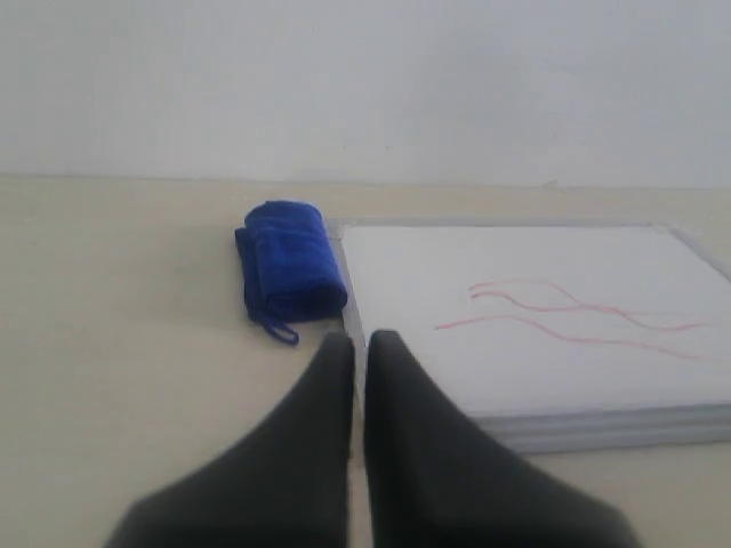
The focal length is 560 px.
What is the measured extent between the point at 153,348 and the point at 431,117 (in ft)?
1.320

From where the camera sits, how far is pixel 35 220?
1.825ft

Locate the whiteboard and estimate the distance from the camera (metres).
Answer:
[538, 320], 0.474 metres

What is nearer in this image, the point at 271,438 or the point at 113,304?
the point at 271,438

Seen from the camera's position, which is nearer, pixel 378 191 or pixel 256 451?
pixel 256 451

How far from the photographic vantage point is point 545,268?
547 mm

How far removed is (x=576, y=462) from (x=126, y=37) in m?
0.547

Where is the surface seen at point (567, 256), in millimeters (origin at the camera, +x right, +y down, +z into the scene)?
(207, 8, 573)

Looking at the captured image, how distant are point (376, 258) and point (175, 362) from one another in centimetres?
21.3

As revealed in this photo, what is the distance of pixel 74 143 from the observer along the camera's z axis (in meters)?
0.616

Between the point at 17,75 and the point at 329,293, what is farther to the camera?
the point at 17,75

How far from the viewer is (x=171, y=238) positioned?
548 millimetres

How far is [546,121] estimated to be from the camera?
0.674 metres

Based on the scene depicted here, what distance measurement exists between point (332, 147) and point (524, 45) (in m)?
0.240

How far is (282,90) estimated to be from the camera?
2.015ft

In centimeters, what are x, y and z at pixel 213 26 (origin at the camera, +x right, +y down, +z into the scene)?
(-15.2, -22.4, 57.1)

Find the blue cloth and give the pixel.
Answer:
[290, 272]

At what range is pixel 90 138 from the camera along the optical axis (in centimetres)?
61.5

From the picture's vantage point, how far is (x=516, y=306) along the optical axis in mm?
489
